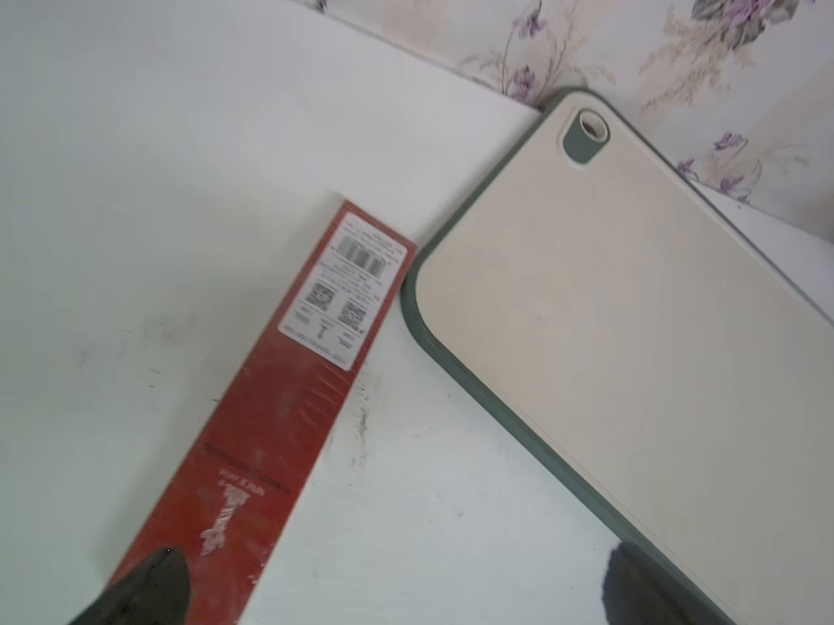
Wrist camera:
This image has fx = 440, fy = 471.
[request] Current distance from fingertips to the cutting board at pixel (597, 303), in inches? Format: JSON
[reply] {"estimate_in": 9.6}
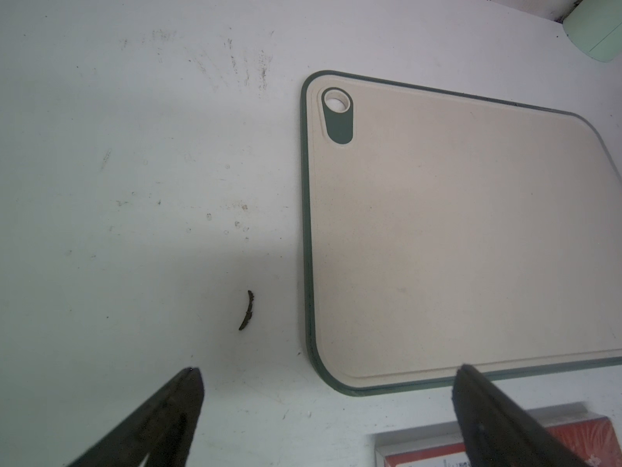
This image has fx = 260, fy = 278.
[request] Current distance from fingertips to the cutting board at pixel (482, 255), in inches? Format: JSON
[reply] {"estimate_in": 8.1}
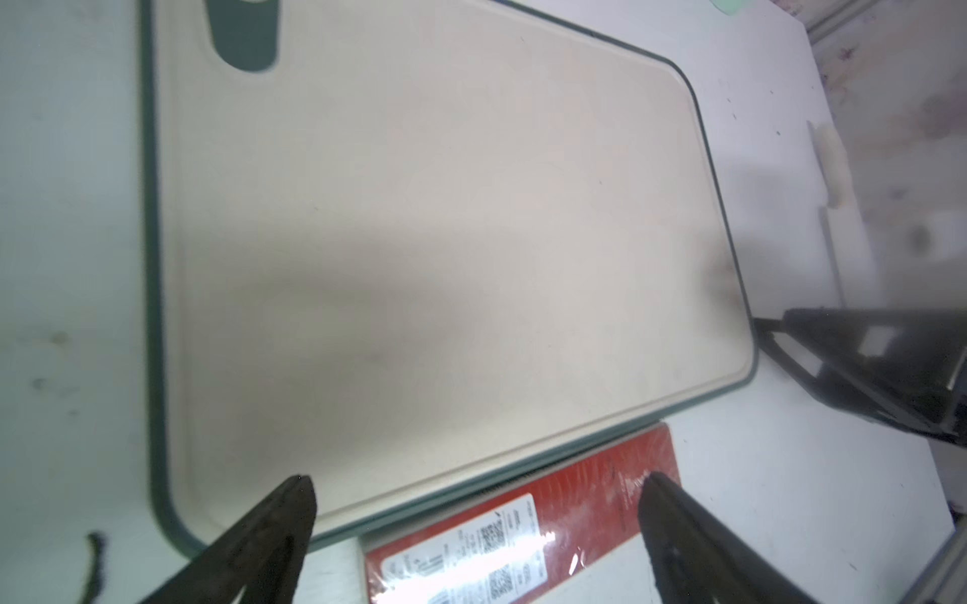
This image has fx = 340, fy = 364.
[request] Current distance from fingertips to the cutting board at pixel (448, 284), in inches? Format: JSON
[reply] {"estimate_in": 4.1}
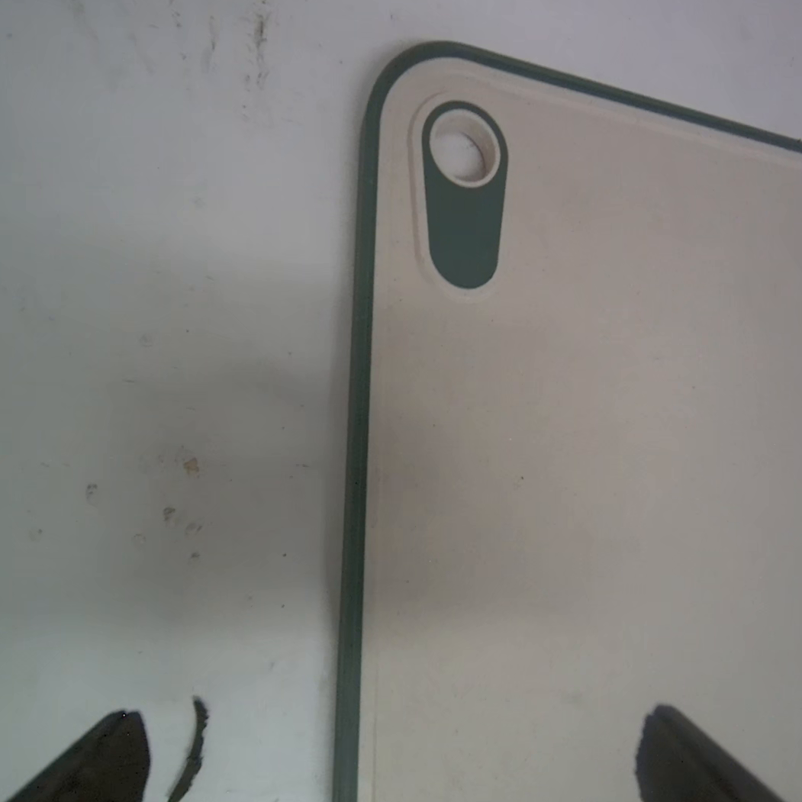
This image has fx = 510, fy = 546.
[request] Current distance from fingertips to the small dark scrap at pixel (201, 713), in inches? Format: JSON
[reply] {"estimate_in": 3.1}
